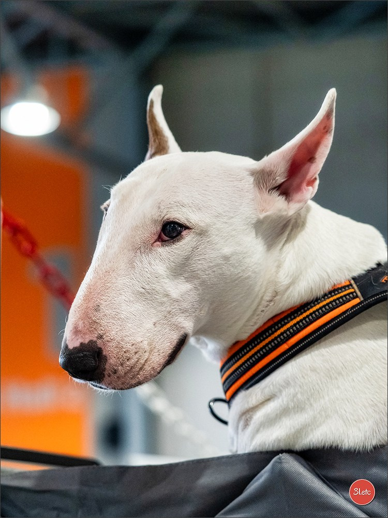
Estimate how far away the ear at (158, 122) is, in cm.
151.5
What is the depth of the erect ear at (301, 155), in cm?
145.5
